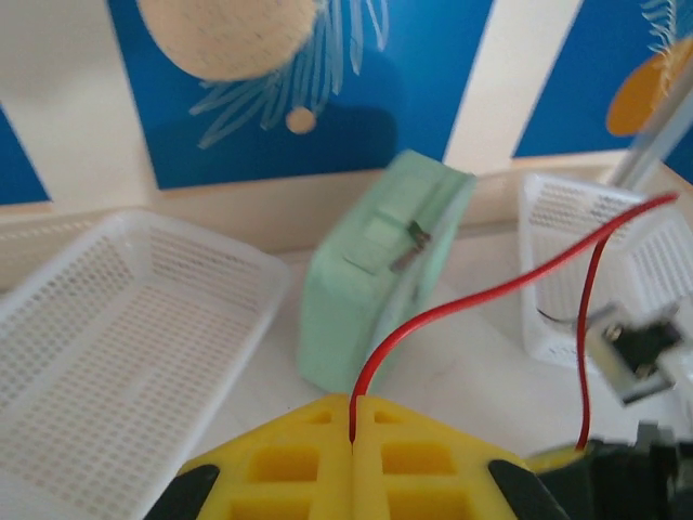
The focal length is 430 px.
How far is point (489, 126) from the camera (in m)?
0.634
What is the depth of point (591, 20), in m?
0.548
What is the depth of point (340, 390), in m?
0.469
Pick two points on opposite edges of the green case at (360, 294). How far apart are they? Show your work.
True size ≈ 28.9 cm
Edges: (314, 383), (432, 160)
Size in the image = √((432 - 314)² + (383 - 160)²) = 252 px
